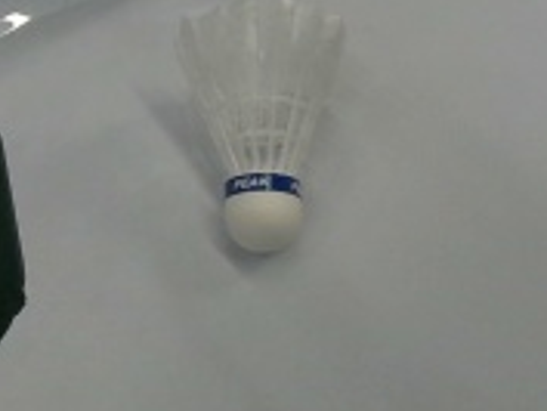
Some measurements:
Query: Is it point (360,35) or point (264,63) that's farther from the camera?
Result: point (360,35)
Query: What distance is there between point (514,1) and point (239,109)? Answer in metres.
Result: 0.167
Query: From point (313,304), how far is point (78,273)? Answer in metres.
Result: 0.078
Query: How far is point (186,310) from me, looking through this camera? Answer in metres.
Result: 0.221
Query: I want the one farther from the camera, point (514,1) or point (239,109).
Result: point (514,1)
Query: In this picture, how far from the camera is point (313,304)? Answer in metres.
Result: 0.223
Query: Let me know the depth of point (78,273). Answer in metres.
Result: 0.226
